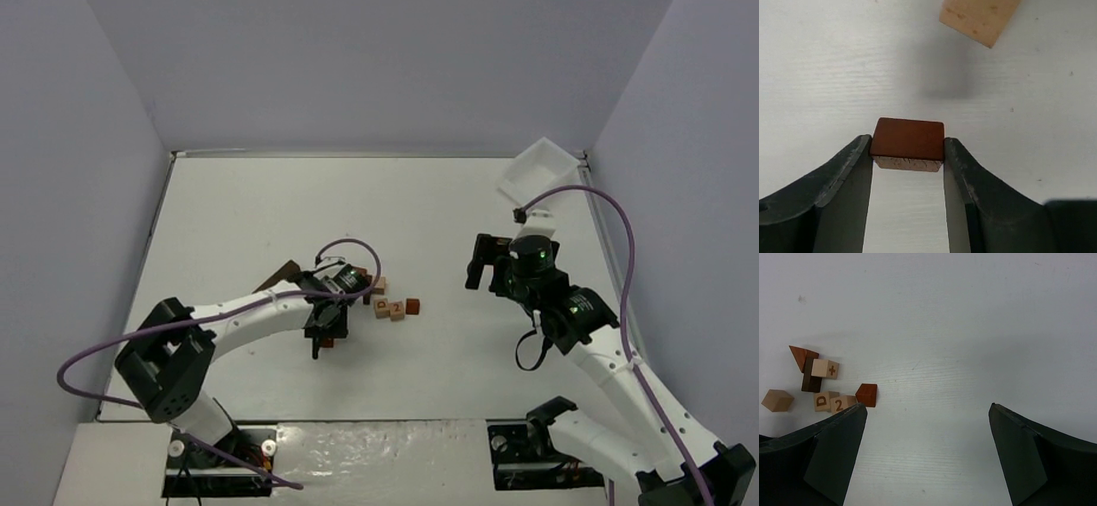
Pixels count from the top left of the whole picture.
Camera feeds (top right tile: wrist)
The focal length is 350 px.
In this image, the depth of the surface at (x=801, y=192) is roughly 8.7cm.
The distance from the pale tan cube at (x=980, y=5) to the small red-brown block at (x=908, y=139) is 7.0cm.
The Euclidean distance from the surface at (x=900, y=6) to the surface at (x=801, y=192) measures 12.9cm.
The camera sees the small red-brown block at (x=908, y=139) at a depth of 14.6cm.
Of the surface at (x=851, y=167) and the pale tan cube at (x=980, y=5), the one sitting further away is the pale tan cube at (x=980, y=5).
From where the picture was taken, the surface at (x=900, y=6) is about 18.6cm away.
